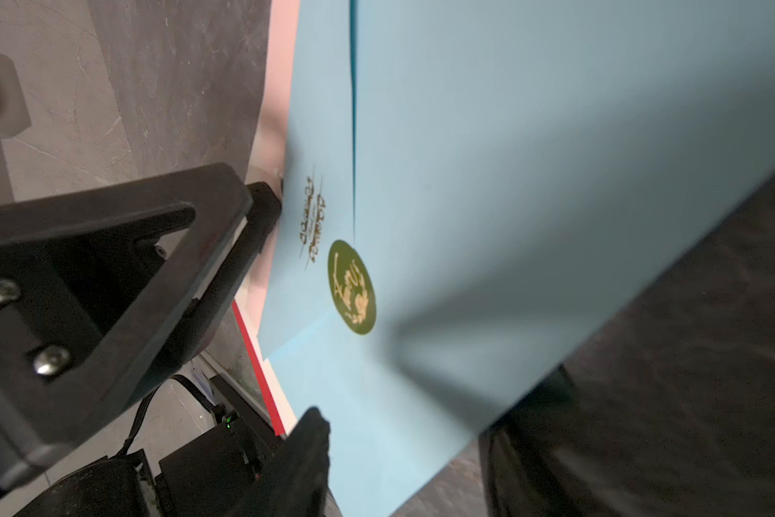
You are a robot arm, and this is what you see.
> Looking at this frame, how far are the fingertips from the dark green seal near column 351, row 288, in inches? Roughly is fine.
Something like 2 in.
